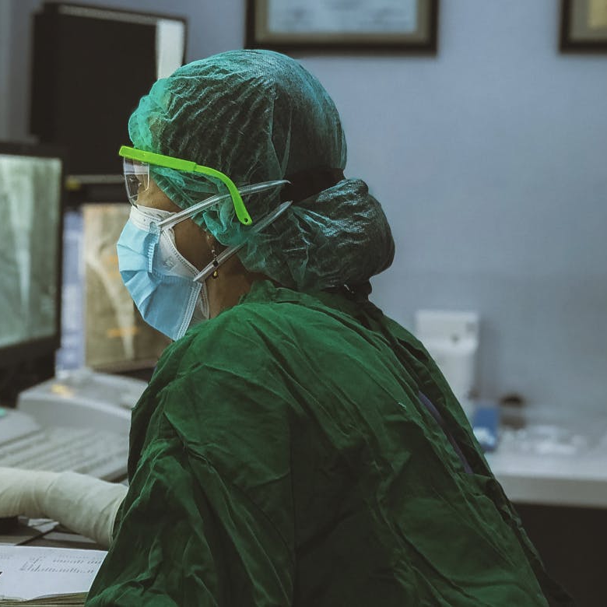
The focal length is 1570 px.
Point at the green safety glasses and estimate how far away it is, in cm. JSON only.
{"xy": [170, 162], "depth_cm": 165.8}
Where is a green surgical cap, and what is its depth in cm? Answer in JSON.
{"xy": [262, 148], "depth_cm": 162.7}
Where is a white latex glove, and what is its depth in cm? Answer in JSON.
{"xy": [37, 499], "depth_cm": 183.8}
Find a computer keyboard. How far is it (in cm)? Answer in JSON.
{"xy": [44, 455], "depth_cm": 211.8}
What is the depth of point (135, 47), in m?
2.886
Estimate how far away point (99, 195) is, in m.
2.808
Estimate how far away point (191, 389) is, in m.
1.465
